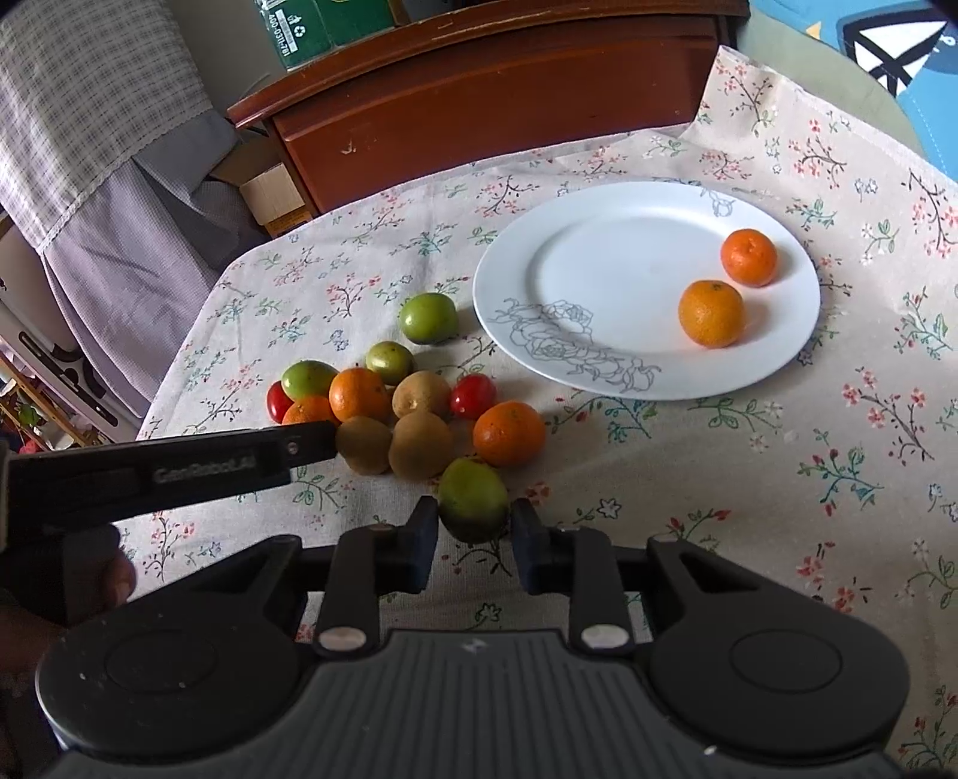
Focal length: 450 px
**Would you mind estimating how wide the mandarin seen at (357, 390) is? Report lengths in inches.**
about 1.2in

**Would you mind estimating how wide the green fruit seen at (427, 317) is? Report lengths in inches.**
about 1.3in

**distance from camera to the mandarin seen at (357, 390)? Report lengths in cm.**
about 21.6cm

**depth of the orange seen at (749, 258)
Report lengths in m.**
about 0.195m

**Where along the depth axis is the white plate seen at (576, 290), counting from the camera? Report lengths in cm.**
about 24.7cm

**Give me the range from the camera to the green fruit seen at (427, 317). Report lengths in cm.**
about 24.5cm

